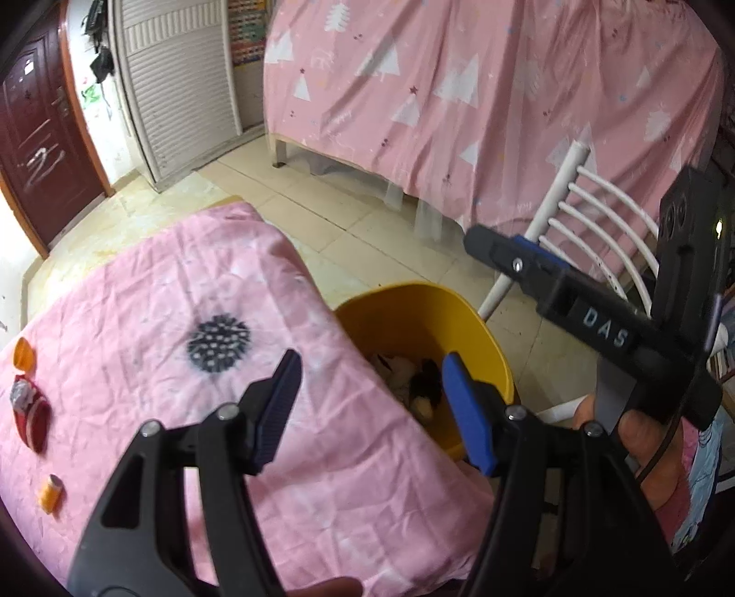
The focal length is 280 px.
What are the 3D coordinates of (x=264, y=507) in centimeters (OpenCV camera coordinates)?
(-6.4, 13.0, 12.4)

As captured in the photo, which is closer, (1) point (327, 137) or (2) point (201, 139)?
(1) point (327, 137)

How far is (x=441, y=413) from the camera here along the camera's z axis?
0.439 m

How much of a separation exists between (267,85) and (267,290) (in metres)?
1.575

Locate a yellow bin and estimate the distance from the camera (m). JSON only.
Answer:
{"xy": [416, 299], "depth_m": 0.390}

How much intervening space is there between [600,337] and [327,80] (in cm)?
140.6

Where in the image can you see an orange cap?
(23, 354)

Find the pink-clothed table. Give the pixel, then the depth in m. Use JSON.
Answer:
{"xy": [161, 294], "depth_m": 0.202}

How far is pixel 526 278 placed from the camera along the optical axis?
0.386 ft

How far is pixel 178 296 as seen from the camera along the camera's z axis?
7.97 inches

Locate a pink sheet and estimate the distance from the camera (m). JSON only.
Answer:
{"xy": [460, 92], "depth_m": 0.831}

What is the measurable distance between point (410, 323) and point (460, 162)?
80.6 centimetres

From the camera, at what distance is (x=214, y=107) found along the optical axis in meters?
1.433

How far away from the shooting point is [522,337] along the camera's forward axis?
1050mm

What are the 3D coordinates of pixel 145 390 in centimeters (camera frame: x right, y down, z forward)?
(-17.2, 7.6, 15.4)

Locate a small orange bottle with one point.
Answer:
[51, 492]

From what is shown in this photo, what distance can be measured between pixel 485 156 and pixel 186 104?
1.805 meters

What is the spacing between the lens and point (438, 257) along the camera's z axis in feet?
4.183

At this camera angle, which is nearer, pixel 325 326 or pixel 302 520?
pixel 302 520

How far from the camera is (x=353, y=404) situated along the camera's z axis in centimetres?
16.9

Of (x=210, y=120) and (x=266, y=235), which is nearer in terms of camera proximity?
(x=266, y=235)

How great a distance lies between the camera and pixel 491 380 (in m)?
0.334
